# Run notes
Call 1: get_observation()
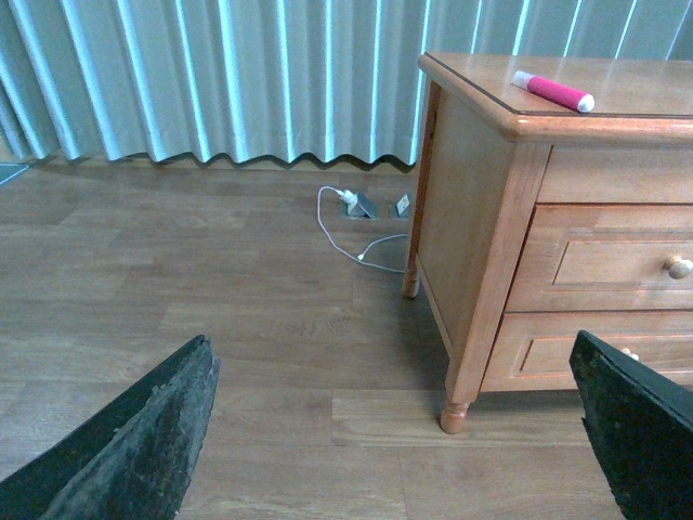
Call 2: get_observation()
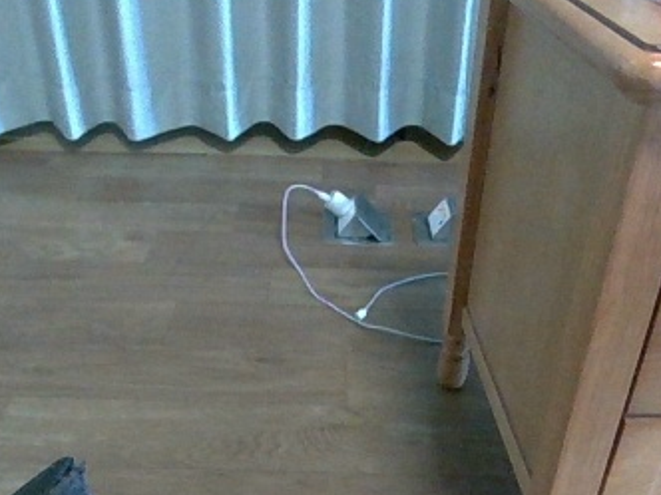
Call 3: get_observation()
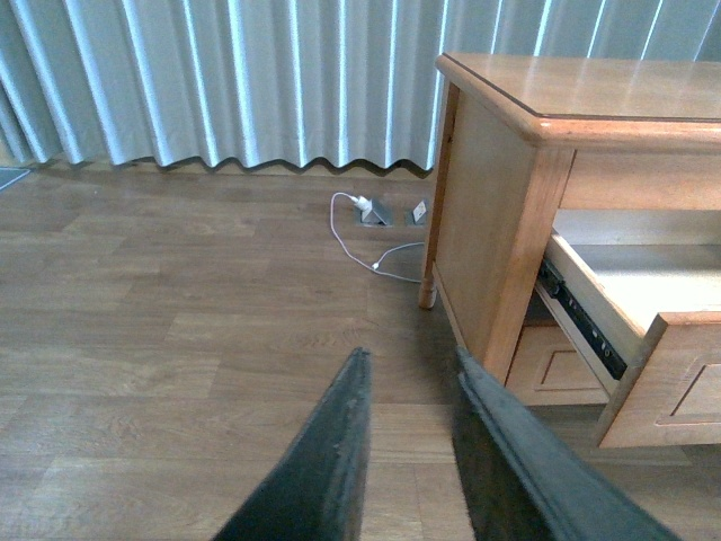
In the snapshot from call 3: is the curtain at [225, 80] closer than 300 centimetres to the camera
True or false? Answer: true
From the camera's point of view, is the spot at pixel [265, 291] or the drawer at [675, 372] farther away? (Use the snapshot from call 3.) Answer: The farther one is the spot at pixel [265, 291].
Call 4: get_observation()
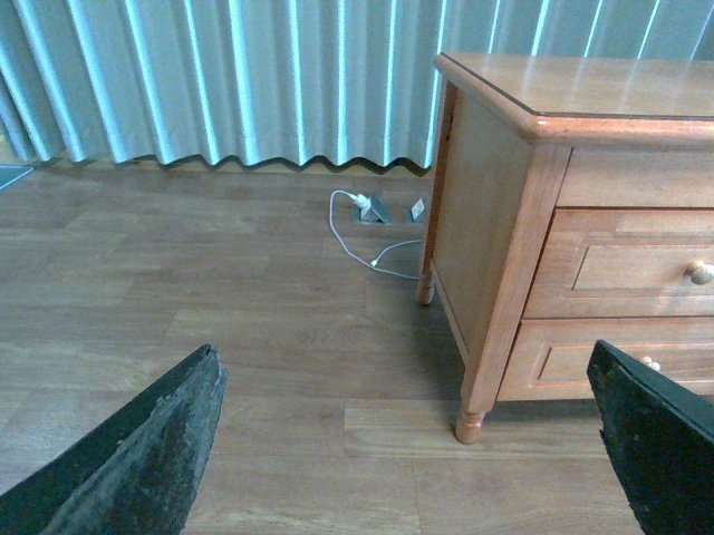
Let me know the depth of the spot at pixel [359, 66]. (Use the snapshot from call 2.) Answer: Depth: 159.4 centimetres.
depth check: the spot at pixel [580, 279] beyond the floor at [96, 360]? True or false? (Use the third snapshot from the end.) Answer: false
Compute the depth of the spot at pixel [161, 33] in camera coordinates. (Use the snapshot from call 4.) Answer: Somewhere near 134.8 centimetres.
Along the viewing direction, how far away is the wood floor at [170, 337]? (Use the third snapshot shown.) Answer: Close to 89.8 centimetres.
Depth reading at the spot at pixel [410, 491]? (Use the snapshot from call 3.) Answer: Maybe 63.8 centimetres.
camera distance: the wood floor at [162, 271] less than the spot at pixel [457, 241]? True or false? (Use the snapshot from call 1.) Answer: false
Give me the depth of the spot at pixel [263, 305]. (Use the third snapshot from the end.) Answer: 114.0 centimetres, roughly.
